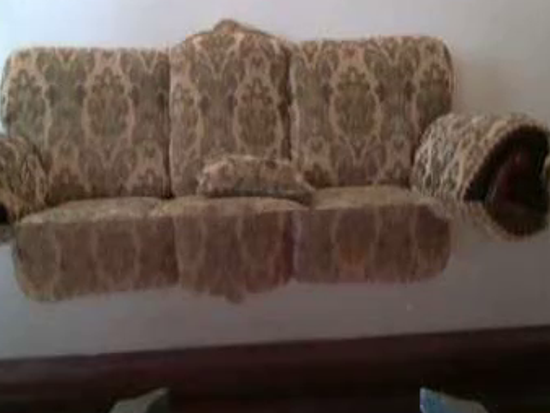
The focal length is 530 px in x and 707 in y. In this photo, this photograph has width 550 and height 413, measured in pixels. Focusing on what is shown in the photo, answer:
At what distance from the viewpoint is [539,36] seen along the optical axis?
2.790 meters

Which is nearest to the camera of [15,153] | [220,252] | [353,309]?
[353,309]

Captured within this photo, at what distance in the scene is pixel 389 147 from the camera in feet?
7.867

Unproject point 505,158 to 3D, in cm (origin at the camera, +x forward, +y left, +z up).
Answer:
(184.2, -79.9, 12.4)

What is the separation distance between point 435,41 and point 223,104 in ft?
3.269

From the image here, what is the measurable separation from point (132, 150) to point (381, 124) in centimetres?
111.8

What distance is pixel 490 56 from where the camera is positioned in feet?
9.124

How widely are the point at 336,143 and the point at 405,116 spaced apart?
334mm

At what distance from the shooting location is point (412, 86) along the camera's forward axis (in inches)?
95.11

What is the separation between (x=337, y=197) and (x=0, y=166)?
127.5 centimetres

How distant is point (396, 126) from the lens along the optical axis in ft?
7.886

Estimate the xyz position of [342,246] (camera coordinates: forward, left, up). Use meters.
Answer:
(1.065, -0.136, -0.060)

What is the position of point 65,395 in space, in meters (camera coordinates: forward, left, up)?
(0.603, 0.243, -0.165)

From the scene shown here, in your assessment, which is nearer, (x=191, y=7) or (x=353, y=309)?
(x=353, y=309)

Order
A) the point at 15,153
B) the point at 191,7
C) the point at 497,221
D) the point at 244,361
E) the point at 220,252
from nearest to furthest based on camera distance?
1. the point at 244,361
2. the point at 220,252
3. the point at 497,221
4. the point at 15,153
5. the point at 191,7

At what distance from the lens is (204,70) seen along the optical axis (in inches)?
94.19

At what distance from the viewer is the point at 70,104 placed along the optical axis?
7.661ft

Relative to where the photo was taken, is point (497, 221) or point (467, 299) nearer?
point (467, 299)

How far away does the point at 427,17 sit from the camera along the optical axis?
8.996ft

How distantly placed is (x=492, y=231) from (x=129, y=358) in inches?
34.41

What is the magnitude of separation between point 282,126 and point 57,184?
1.011 meters

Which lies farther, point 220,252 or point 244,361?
point 220,252

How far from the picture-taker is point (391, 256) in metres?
0.994
